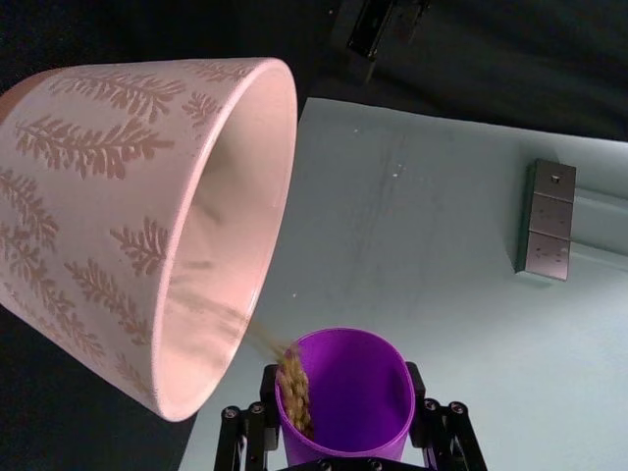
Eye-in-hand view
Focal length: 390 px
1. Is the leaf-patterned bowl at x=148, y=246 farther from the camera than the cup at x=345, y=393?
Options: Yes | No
No
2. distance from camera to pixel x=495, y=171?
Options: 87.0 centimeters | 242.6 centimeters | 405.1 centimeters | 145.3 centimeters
87.0 centimeters
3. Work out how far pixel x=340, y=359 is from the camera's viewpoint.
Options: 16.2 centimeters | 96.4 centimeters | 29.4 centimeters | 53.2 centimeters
16.2 centimeters
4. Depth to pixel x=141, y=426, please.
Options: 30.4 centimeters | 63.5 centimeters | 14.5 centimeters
30.4 centimeters
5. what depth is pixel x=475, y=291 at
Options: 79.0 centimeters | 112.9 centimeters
79.0 centimeters
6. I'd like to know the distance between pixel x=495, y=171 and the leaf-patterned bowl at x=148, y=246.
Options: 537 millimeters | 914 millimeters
914 millimeters
